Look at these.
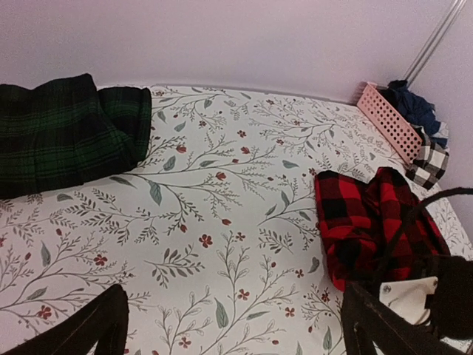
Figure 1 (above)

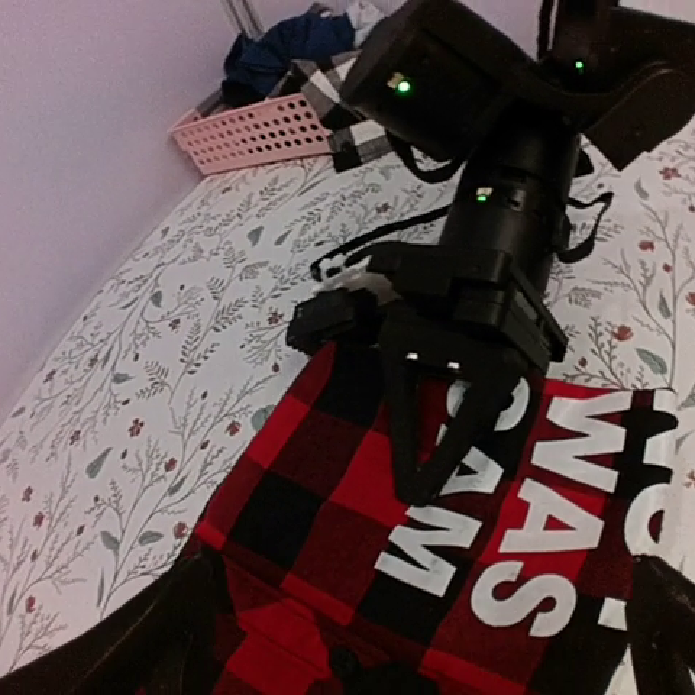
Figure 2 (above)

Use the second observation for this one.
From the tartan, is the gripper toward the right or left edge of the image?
left
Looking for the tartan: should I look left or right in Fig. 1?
left
